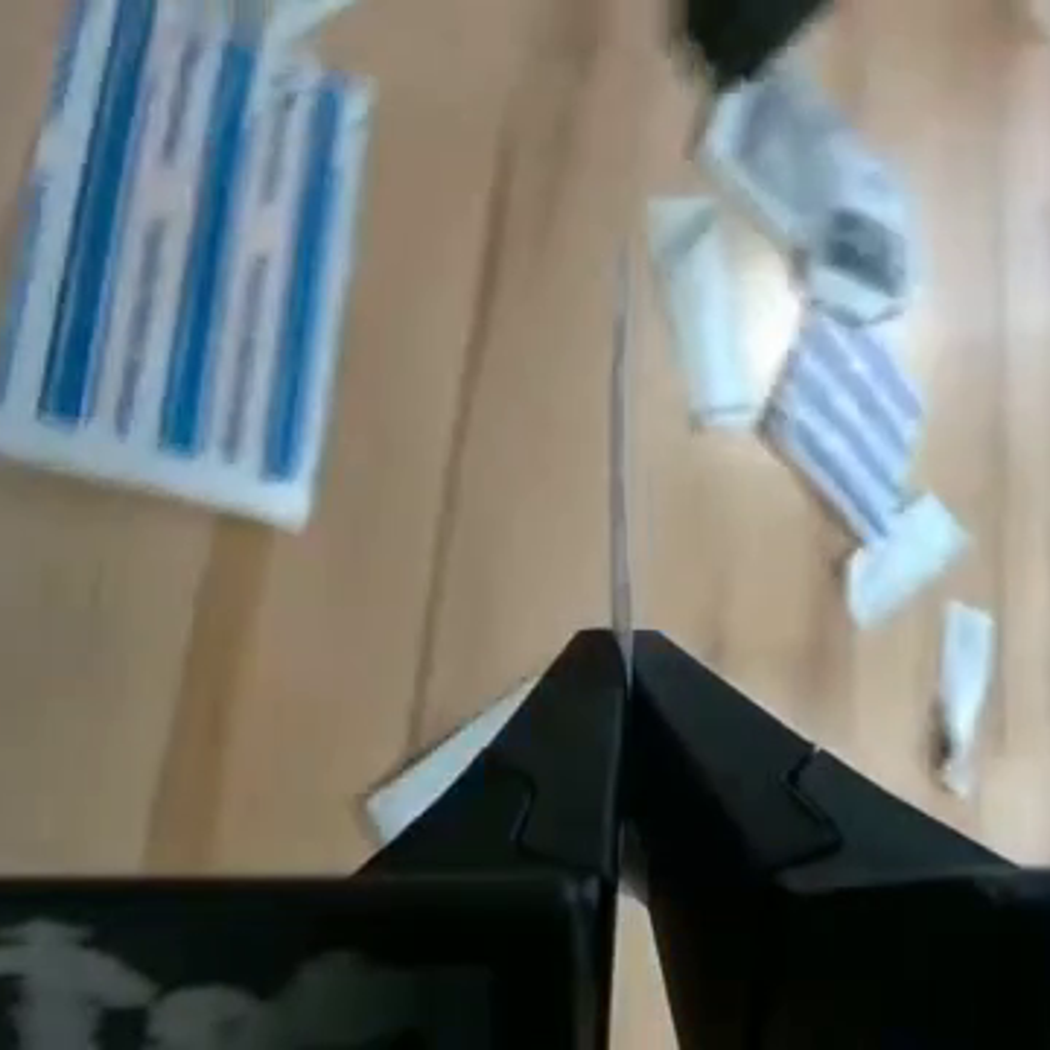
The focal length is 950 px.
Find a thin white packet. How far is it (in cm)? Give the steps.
Position in the image: (966, 622)
Endpoints: (952, 791), (973, 608)
Size in the image = sqrt((973 - 952)**2 + (791 - 608)**2) = 184 px
Physical size ~ 6.0 cm
Depth = focal length * physical size / size in the image = 950 * 6.0 / 184 = 31.0 cm
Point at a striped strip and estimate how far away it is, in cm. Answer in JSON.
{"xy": [109, 144], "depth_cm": 15.4}
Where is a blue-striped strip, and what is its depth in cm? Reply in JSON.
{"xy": [293, 380], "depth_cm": 17.0}
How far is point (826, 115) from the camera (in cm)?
29.3
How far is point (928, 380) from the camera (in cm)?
31.4
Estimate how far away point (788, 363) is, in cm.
26.5
